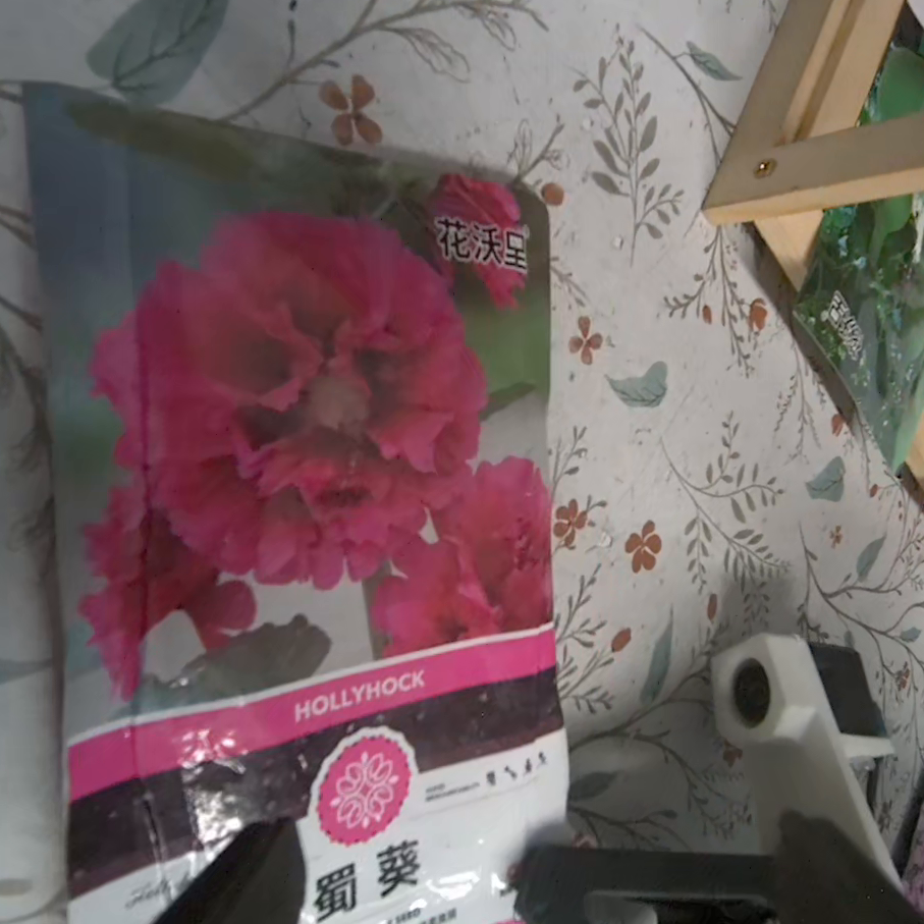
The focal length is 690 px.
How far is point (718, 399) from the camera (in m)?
0.242
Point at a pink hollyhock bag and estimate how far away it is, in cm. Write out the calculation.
Pixel: (303, 300)
Opposite edges: (59, 564), (550, 538)
Span in the image = √((550 − 59)² + (564 − 538)²) = 492 px
Real span ≈ 10.8 cm
Distance = focal length × real span ÷ span in the image = 690 × 10.8 ÷ 492 = 15.1 cm
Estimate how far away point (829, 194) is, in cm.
19.3
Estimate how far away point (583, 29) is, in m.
0.184
